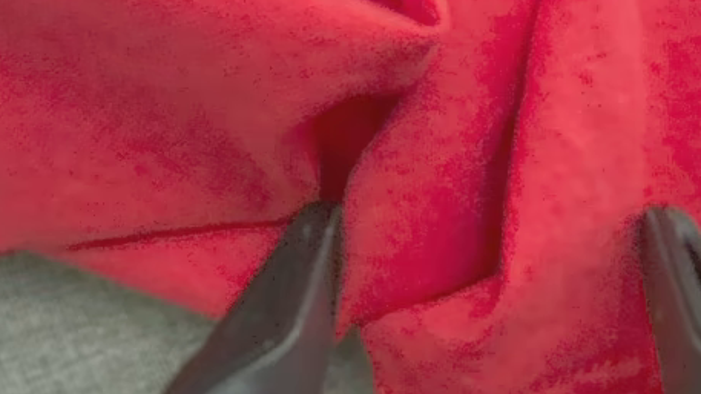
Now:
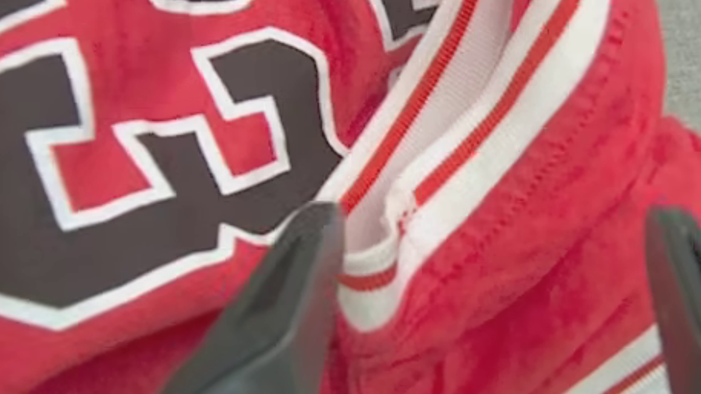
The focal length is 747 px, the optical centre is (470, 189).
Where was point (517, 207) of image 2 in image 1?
moved
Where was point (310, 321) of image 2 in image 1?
on the gripper
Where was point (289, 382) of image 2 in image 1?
on the gripper
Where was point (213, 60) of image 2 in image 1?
moved
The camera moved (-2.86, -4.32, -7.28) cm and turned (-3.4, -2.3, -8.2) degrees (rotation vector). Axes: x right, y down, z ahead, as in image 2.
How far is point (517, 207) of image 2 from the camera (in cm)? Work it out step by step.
Same point in image 1: it moved, so can't triangulate
Depth by eye ~ 13.9 cm
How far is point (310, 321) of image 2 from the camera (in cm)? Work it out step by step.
Same point in image 1: it moves with the camera, so can't triangulate
Depth by eye ~ 8.8 cm
